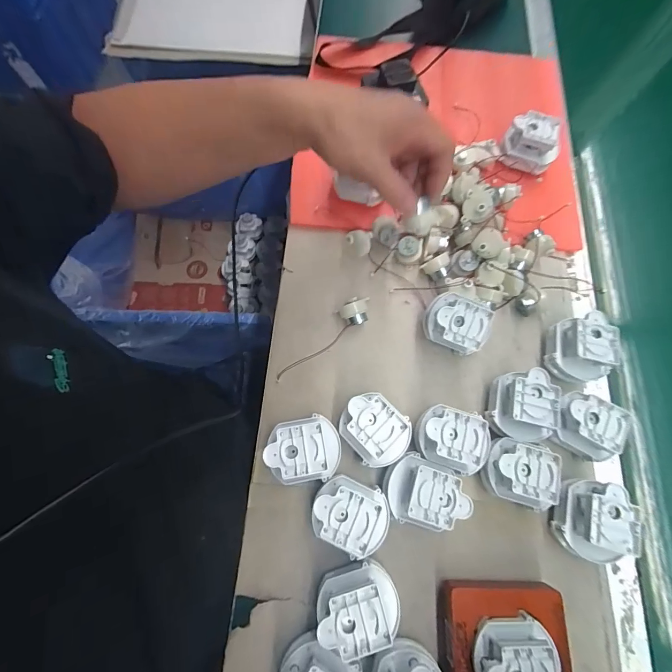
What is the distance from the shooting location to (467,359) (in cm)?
39.7

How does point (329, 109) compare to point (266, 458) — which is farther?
point (266, 458)

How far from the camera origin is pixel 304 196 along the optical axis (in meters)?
0.432

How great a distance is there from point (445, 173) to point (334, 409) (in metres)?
0.254

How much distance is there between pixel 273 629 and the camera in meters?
0.313

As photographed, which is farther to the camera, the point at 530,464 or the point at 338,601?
the point at 530,464

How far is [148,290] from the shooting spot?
88.6 centimetres

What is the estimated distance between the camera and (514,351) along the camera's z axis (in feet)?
1.329

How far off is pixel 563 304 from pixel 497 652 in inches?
13.88

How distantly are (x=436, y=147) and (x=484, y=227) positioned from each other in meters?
0.145

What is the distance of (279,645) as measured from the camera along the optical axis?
31.0cm

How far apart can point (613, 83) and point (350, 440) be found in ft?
4.538

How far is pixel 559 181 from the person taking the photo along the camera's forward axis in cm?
45.9

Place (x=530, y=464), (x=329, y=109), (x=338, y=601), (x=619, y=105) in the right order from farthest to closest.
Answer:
(x=619, y=105) > (x=530, y=464) > (x=338, y=601) > (x=329, y=109)

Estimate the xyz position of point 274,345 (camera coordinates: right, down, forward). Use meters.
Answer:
(-0.070, 0.011, 0.393)

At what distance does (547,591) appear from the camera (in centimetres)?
31.0

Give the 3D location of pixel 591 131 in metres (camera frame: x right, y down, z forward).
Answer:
(0.837, -0.669, 1.135)

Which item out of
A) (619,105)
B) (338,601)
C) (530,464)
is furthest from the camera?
(619,105)

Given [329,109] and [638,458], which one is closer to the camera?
[329,109]

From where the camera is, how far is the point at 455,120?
505 millimetres

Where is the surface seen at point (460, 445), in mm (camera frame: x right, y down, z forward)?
(117, 103, 323)

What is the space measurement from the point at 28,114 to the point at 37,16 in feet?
5.182

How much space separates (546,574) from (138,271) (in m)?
0.984
